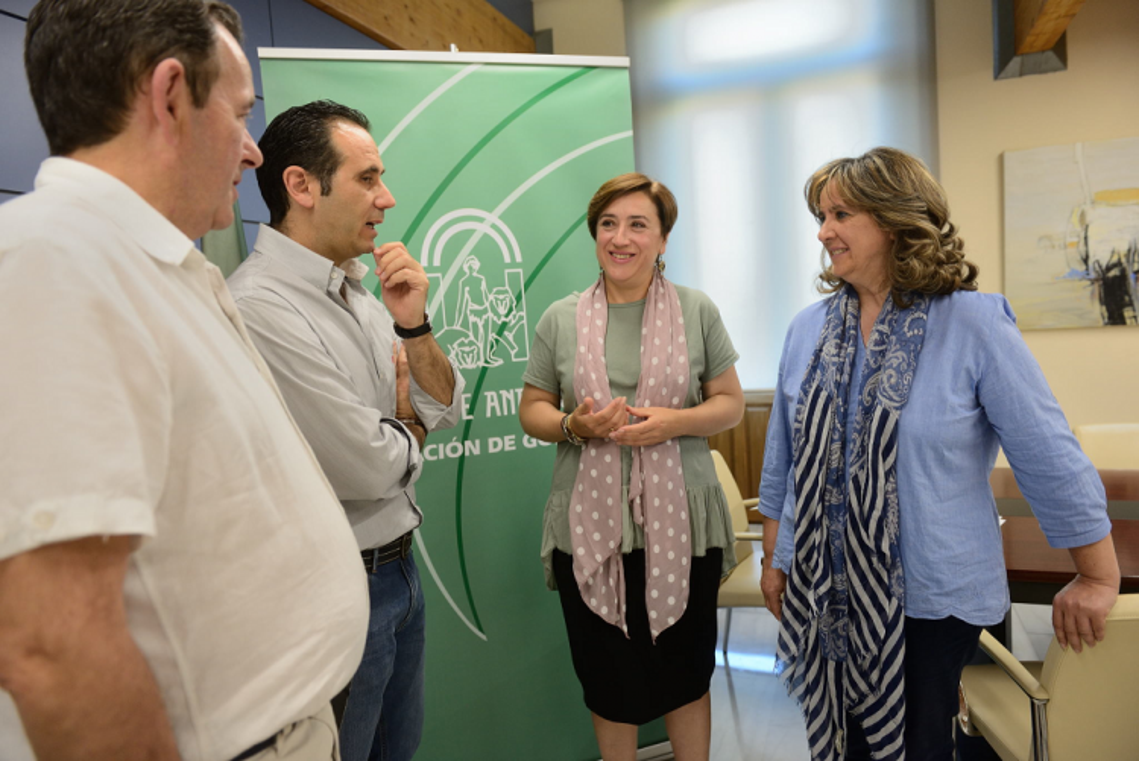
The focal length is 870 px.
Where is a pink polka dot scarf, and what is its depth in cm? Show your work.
Position in the image: (646, 471)
Endpoints: (627, 635), (655, 274)
Size in the image = √((655 - 627)² + (635 - 274)²) = 362 px
Actual size ≈ 79.6 cm
Distance from the camera = focal length × actual size / size in the image = 870 × 79.6 / 362 = 191.3 cm
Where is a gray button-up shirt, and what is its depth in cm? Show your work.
Position in the image: (339, 380)
Endpoints: (263, 225), (412, 526)
Size in the image = √((412 - 263)² + (526 - 225)²) = 336 px
Actual size ≈ 56.1 cm
Distance from the camera = focal length × actual size / size in the image = 870 × 56.1 / 336 = 145.3 cm
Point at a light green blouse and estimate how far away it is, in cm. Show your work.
Position in the image: (623, 383)
Endpoints: (614, 304), (641, 547)
Size in the image = √((641 - 614)² + (547 - 304)²) = 244 px
Actual size ≈ 56.0 cm
Distance from the camera = focal length × actual size / size in the image = 870 × 56.0 / 244 = 199.7 cm
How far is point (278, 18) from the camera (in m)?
2.601
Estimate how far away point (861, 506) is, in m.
1.563
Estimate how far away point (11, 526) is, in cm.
77.8
